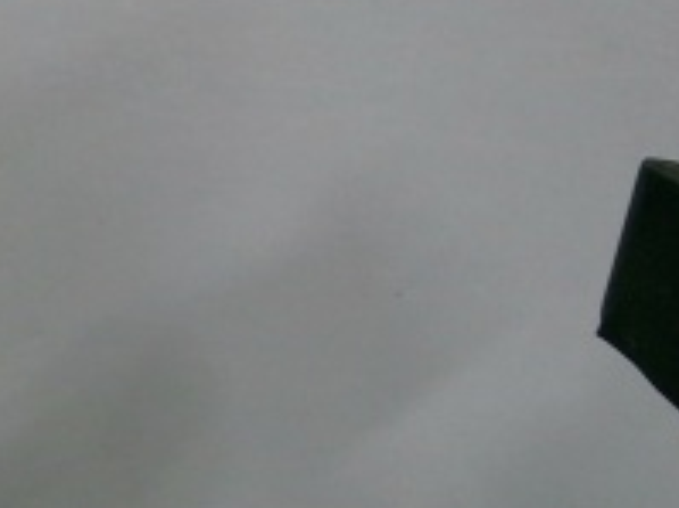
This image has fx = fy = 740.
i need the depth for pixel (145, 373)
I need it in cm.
14.4 cm
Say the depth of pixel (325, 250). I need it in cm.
16.5 cm
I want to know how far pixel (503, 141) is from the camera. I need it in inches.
7.4 in
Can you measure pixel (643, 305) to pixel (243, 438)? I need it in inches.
3.1 in
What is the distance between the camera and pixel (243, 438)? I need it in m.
0.144 m
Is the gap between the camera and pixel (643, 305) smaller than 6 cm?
no
